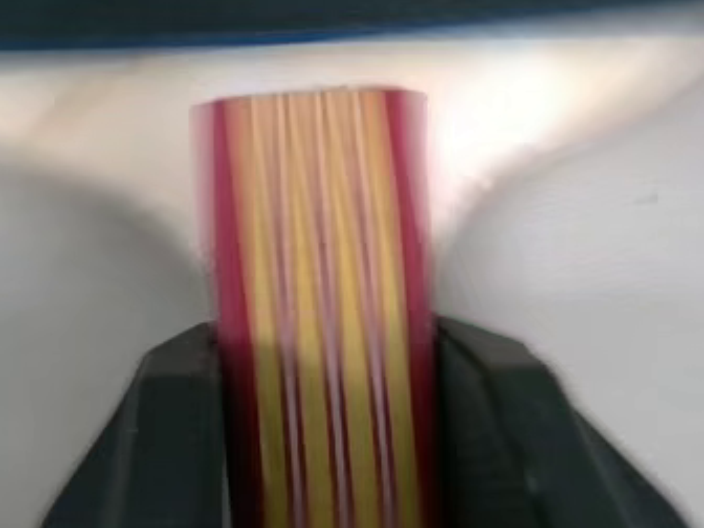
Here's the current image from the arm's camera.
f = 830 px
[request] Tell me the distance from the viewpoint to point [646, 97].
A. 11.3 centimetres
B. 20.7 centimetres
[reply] A.
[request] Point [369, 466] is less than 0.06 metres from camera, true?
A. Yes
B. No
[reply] B.
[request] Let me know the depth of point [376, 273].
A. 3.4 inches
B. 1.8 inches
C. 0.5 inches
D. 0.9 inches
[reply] A.
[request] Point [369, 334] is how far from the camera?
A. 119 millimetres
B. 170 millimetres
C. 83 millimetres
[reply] C.
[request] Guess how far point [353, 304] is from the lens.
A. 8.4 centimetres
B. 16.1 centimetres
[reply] A.
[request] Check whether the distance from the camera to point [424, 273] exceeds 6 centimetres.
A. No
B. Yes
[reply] B.
